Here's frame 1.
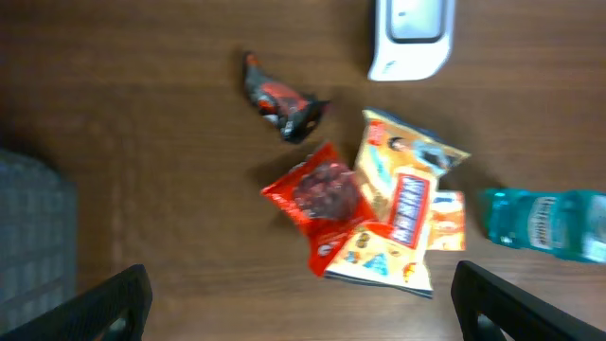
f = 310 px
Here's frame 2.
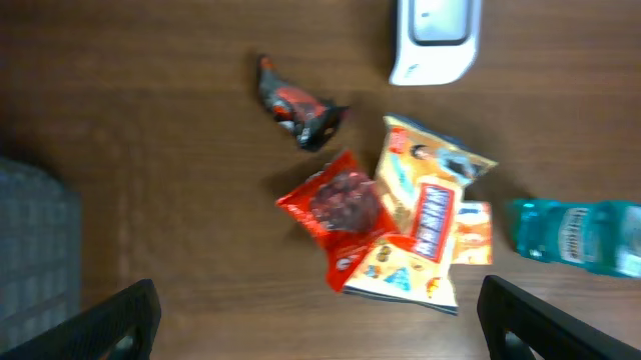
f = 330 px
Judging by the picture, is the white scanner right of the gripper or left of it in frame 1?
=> right
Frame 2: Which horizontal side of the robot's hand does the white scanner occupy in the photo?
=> right
